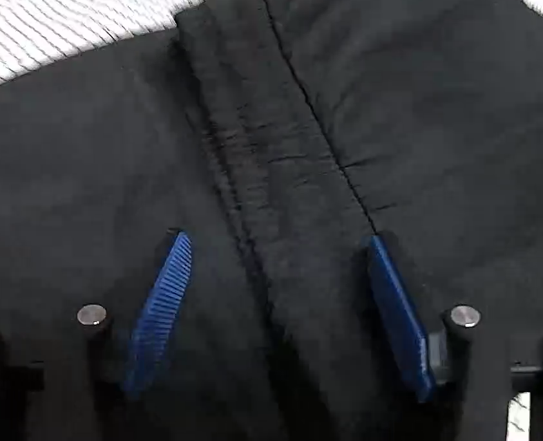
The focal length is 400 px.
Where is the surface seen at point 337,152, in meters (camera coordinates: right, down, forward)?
(0.025, -0.026, 0.147)

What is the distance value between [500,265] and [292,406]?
0.294 ft

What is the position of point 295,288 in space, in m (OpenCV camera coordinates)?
(0.007, 0.021, 0.121)

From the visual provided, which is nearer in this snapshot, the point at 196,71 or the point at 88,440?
the point at 88,440

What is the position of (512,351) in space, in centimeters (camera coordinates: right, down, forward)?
(5.1, 3.1, 7.1)

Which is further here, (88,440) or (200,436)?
(200,436)

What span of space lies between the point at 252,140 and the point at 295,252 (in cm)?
4.7

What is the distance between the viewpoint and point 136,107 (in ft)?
0.52

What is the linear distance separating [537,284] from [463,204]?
0.04 metres

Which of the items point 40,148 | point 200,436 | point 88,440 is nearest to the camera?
point 88,440

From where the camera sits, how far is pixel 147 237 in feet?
0.42

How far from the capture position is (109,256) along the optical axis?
0.12 meters

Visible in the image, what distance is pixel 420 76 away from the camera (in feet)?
0.56

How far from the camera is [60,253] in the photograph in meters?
0.12

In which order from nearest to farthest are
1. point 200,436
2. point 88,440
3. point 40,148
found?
point 88,440, point 200,436, point 40,148

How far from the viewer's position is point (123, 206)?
0.442ft

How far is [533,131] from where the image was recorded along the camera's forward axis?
0.16 metres

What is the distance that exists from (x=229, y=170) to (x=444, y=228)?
82 mm

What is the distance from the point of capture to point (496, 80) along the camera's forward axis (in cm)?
17.1

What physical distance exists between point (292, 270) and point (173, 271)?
38 mm

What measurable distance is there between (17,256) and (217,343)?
77 millimetres

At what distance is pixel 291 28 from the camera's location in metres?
0.17

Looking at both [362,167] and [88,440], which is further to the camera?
[362,167]
